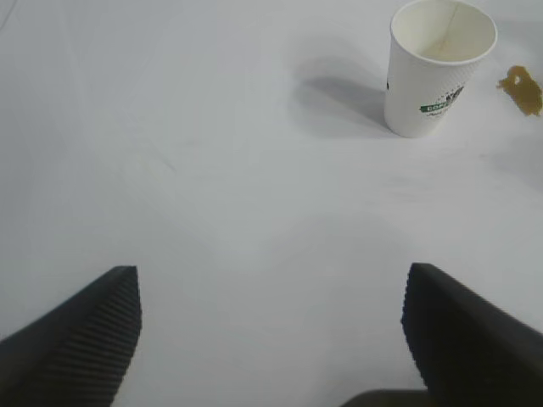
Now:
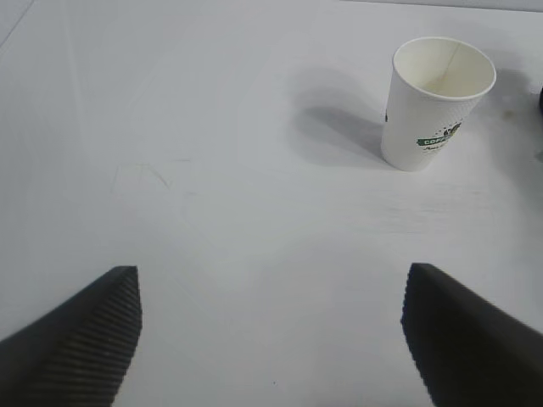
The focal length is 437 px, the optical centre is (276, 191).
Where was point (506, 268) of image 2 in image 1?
[513, 229]
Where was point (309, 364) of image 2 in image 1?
[322, 335]
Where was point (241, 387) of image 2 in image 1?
[259, 361]
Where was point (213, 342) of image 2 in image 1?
[229, 319]
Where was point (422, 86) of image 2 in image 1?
[422, 52]
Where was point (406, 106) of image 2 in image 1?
[406, 74]
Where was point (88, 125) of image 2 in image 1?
[91, 114]
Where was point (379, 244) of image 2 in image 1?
[386, 214]
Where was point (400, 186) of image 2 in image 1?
[404, 154]
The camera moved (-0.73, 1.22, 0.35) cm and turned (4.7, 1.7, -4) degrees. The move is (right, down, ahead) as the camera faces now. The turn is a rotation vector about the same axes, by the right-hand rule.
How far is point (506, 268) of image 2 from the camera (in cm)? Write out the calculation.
In image 1: (513, 229)
Lens distortion: small
Corrected for the turn = (513, 229) rotated by (-4.7, -1.7, 4) degrees = (495, 281)
Parallax in y = 281 - 268 = 13 px
Pixels from centre = 281 - 191 = 90 px
Depth = (focal length × move down - pixels from centre × move ahead) / parallax = (437 × 1.22 - 90 × 0.35) / 13 = (533.14 - 31.5) / 13 = 501.64 / 13 = 38.6 cm
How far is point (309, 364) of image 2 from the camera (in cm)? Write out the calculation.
In image 1: (322, 335)
Lens distortion: small
Corrected for the turn = (322, 335) rotated by (-4.7, -1.7, 4) degrees = (298, 378)
Parallax in y = 378 - 364 = 14 px
Pixels from centre = 378 - 191 = 187 px
Depth = (focal length × move down - pixels from centre × move ahead) / parallax = (437 × 1.22 - 187 × 0.35) / 14 = (533.14 - 65.45) / 14 = 467.69 / 14 = 33.4 cm
